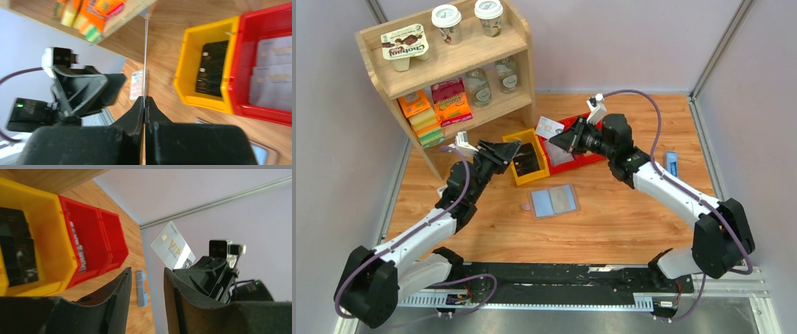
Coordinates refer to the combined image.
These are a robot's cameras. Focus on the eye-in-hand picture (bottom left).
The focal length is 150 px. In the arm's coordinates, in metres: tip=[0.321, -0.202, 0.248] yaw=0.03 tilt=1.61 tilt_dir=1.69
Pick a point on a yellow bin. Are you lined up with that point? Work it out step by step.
Yellow bin: at (51, 237)
Where the gripper would land if lowered vertically: (4, 309)
Error right in the image ≈ -0.021 m, after correcting for the viewing angle (in raw pixels, the point is right of the landing spot)
Error up in the image ≈ 0.120 m
Image right, in the arm's axes = (cos(yaw), sin(yaw)) = (cos(0.03), sin(0.03)) = (1.000, 0.030)
Image up, in the arm's axes = (-sin(yaw), cos(yaw)) = (-0.030, 1.000)
Move = error right × image right + error up × image up = -0.021 × (1.000, 0.030) + 0.120 × (-0.030, 1.000) = (-0.025, 0.119) m
New position = tip + move = (0.321, -0.202) + (-0.025, 0.119) = (0.296, -0.083) m
Distance to move = √((-0.025)² + 0.119²) = 0.122 m
Lined up (within 0.02 m)? 0.122 ≥ 0.02, so no
